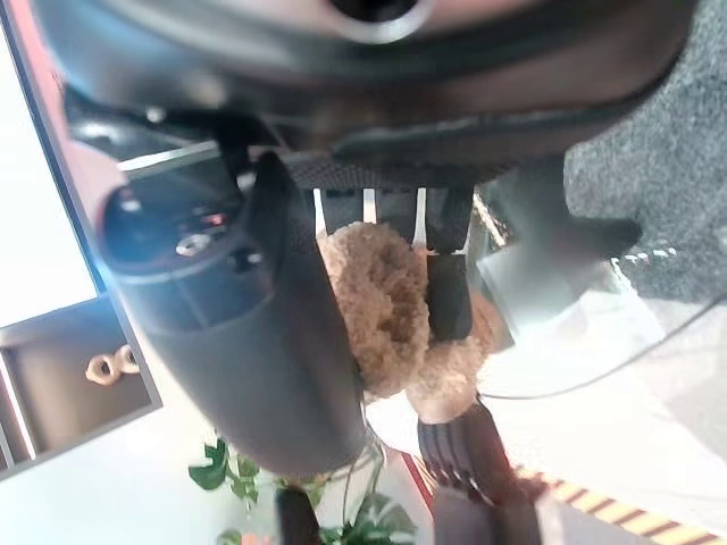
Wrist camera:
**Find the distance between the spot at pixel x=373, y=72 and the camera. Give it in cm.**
4.3

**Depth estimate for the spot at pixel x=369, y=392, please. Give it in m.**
0.106

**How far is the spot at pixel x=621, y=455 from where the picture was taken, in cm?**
71.9

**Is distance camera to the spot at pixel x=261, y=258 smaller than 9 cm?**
Yep.

